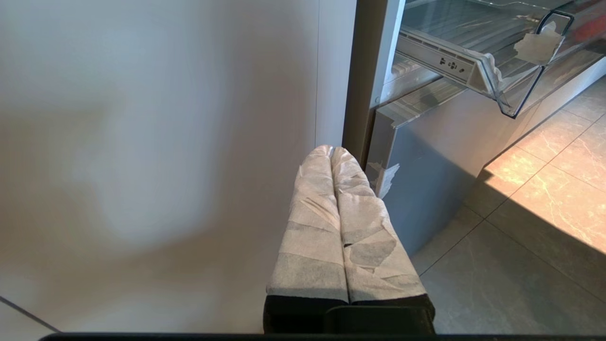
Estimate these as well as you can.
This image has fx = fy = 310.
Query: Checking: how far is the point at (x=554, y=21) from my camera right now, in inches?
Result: 13.6 inches
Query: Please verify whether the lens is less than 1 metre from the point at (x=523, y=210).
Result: no
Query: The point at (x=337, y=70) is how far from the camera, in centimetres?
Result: 45.7 centimetres
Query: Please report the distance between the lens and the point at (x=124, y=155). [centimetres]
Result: 33.1 centimetres
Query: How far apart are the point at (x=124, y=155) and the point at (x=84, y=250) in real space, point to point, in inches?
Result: 6.8 inches
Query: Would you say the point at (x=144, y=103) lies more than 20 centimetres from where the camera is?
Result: yes
